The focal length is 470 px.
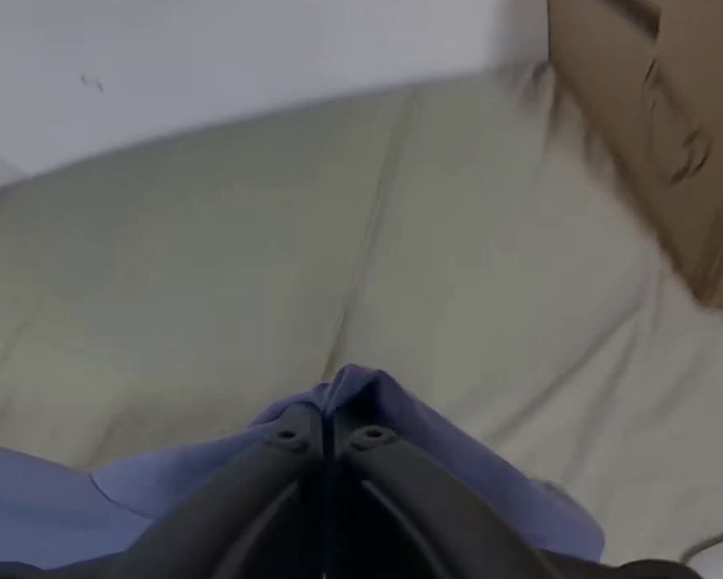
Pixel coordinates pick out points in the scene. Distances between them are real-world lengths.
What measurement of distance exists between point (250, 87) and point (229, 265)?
45.0 cm

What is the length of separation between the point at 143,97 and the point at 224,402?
72.2cm

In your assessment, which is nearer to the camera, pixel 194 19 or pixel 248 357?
pixel 248 357

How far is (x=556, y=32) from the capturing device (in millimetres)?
703

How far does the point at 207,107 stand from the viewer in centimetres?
87.7

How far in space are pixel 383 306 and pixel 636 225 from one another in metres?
0.32

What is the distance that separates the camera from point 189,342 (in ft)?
1.70

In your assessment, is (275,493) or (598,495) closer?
(275,493)

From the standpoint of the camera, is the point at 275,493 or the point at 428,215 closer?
the point at 275,493

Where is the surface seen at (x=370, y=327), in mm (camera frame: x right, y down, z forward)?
(10, 39, 484)

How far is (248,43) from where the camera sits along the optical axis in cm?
77.6

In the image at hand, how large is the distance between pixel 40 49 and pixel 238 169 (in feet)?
1.84

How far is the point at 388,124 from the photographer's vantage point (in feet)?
2.43

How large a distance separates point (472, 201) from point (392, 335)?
8.52 inches

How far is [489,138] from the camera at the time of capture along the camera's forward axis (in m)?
0.66

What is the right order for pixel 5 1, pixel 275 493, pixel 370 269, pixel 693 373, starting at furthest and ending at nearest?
pixel 5 1, pixel 370 269, pixel 693 373, pixel 275 493

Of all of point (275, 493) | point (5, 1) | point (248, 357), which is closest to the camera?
point (275, 493)

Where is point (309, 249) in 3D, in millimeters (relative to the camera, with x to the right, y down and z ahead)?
(-64, -49, 582)

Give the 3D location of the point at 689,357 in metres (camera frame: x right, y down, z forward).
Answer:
(0.312, 0.075, 0.380)

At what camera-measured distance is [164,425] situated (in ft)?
1.47

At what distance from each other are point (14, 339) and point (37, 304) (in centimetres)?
7.1

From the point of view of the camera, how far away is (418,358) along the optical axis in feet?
1.48

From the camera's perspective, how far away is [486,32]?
76.3 centimetres
